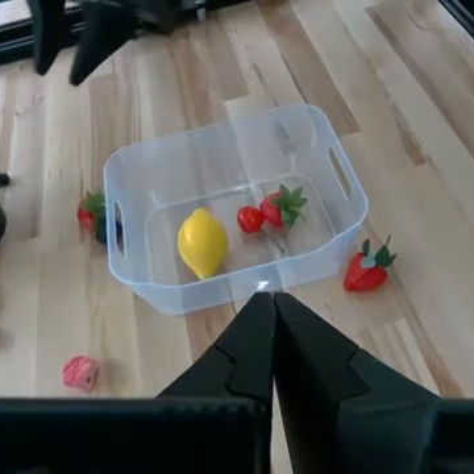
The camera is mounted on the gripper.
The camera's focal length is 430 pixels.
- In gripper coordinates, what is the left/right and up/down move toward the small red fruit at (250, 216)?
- Left: 0.1 inches and down: 2.2 inches
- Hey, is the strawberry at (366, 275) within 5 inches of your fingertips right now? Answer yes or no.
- No
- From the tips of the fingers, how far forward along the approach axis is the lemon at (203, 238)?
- Roughly 9.3 inches
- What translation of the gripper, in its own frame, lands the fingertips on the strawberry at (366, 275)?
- Right: 3.6 inches, down: 3.5 inches and forward: 8.6 inches
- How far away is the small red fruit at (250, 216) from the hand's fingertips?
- Roughly 11.1 inches
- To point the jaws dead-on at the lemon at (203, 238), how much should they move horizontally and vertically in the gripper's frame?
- Left: 1.6 inches and down: 2.5 inches
